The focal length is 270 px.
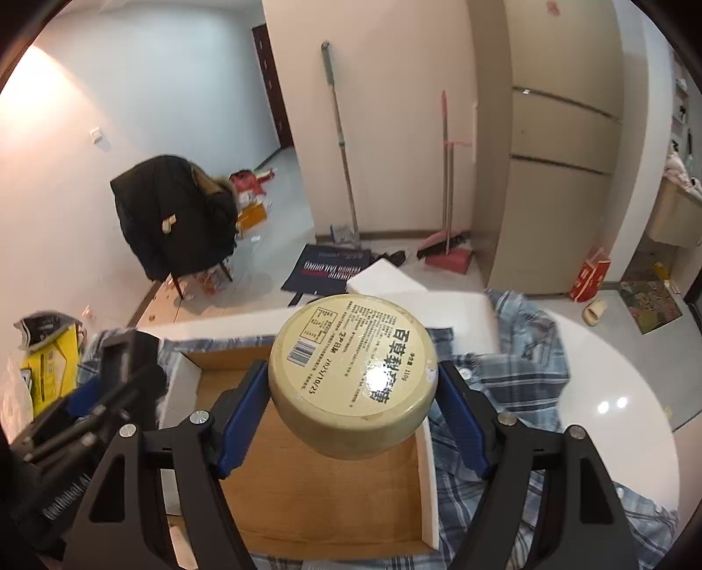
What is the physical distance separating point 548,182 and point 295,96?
1205mm

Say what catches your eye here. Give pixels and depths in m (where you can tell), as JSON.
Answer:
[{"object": "round cream tin", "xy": [353, 373], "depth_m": 0.097}, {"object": "white table", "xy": [614, 364]}, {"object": "plaid shirt", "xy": [526, 377], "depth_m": 0.198}]

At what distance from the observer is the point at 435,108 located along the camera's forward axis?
3.361ft

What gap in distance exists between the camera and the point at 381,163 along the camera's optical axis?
1.28 m

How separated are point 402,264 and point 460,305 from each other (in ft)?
3.75

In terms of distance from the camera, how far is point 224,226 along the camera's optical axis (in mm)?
1230

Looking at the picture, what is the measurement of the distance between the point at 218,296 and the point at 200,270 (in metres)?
0.28

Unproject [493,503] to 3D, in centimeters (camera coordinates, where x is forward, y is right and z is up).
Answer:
(4.1, 3.3, -4.9)

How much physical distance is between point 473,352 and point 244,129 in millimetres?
3570

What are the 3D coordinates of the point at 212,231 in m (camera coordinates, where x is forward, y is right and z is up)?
(1.199, -0.686, 0.306)

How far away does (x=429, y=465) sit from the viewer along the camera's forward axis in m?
0.15

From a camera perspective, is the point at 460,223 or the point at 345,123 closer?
the point at 345,123

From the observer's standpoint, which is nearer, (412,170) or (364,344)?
(364,344)

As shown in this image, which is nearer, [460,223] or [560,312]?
[560,312]

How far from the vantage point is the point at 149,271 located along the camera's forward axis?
1211mm

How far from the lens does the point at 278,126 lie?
3480 millimetres

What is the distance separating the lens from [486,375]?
0.740 ft

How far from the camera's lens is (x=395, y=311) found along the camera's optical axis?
0.12 metres
